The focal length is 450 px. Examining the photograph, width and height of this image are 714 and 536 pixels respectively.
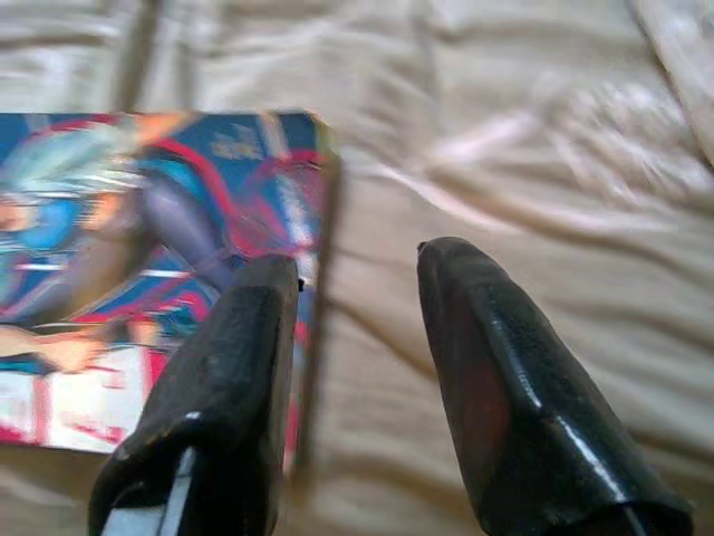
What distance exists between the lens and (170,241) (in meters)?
0.192

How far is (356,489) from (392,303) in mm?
71

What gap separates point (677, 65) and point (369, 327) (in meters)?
0.170

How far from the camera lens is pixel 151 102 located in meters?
0.232

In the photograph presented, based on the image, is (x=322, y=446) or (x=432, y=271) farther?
(x=322, y=446)

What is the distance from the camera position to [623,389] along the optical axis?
0.158 meters

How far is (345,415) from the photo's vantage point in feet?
0.556

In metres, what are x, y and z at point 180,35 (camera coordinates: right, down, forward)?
(-0.095, -0.126, 0.244)

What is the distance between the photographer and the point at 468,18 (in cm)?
22.8

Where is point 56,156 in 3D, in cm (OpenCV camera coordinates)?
(-14.2, -5.2, 21.3)

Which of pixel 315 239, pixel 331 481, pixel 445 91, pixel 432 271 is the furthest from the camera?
pixel 445 91

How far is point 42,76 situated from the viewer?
0.800 feet

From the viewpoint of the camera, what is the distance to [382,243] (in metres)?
0.189

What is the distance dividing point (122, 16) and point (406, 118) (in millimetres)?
176

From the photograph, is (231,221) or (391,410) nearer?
(391,410)

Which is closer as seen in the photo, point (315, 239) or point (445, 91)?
point (315, 239)

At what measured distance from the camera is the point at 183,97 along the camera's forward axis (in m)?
0.231

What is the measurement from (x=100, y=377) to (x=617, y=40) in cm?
27.1

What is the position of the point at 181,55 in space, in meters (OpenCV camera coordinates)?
(-0.093, -0.113, 0.240)

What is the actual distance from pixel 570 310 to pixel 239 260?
134mm

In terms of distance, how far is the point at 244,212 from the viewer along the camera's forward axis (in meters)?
0.192

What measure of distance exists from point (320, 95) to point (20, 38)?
0.594 feet

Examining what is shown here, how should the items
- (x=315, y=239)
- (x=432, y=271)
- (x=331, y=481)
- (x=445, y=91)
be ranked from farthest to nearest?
1. (x=445, y=91)
2. (x=315, y=239)
3. (x=331, y=481)
4. (x=432, y=271)
